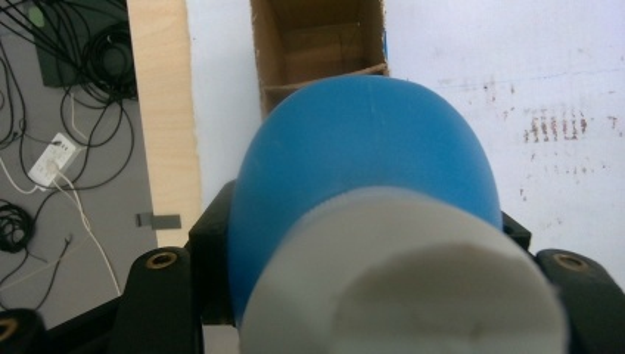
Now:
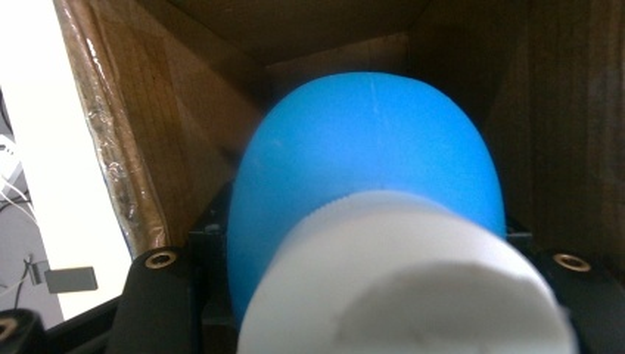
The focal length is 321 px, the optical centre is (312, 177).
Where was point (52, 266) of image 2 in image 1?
[155, 212]
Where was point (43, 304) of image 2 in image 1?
[144, 238]
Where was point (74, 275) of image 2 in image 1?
[167, 219]
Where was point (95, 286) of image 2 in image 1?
[180, 226]
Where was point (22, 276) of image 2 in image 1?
[133, 220]
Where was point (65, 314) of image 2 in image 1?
[159, 243]
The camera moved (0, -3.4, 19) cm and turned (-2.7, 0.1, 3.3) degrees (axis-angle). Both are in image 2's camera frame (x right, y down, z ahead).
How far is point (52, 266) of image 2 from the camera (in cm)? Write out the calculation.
Match in image 1: (155, 212)
Lens distortion: small
Without the rotation = (155, 212) rotated by (2.7, -0.1, -3.3) degrees = (157, 206)
Parallax in x = 157 − 52 = 105 px
Pixels from centre = 157 − 312 = -155 px
Depth = (focal length × move right − pixels from centre × move ahead) / parallax = (321 × 0 − (-155) × 19) / 105 = (0 − (-2945)) / 105 = 2945 / 105 = 28.0 cm
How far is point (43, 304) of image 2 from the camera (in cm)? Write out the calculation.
Match in image 1: (144, 238)
Lens distortion: small
Without the rotation = (144, 238) rotated by (2.7, -0.1, -3.3) degrees = (148, 232)
Parallax in x = 148 − 43 = 105 px
Pixels from centre = 148 − 312 = -164 px
Depth = (focal length × move right − pixels from centre × move ahead) / parallax = (321 × 0 − (-164) × 19) / 105 = (0 − (-3116)) / 105 = 3116 / 105 = 29.7 cm
